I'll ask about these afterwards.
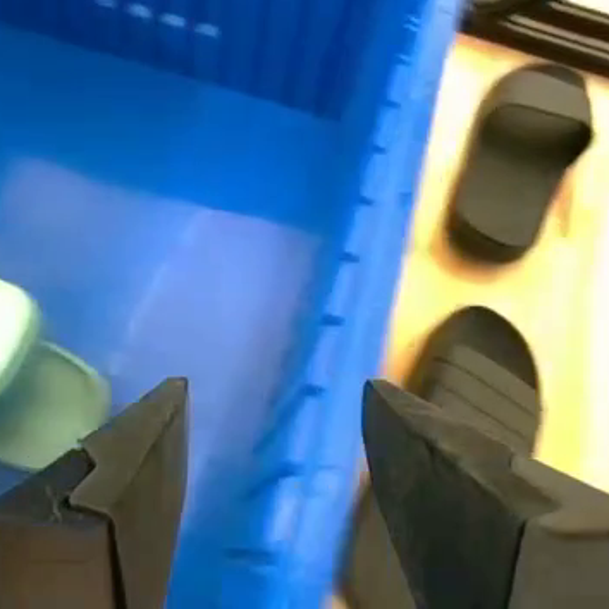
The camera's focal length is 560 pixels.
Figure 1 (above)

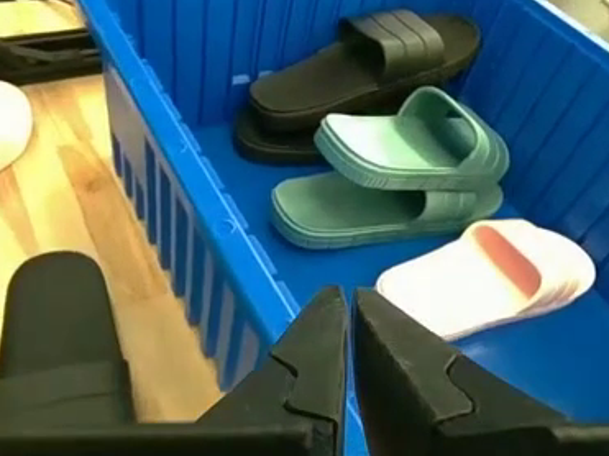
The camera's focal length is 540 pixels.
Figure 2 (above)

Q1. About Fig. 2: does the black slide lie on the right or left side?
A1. left

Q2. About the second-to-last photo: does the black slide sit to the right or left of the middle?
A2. right

